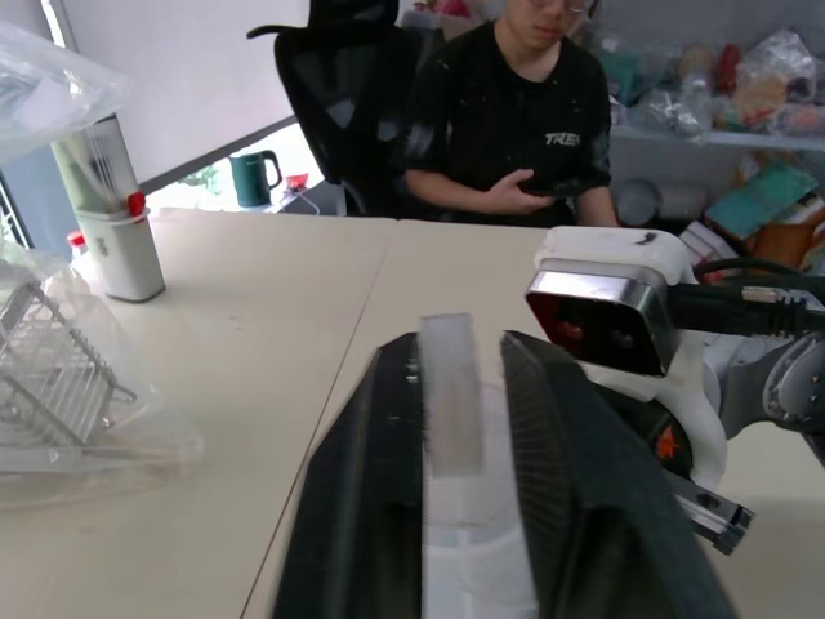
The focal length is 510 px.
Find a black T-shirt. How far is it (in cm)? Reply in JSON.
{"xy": [482, 123], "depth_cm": 96.5}
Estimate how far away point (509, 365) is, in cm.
9.8
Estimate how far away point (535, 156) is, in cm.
98.3
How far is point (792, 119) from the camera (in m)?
1.348
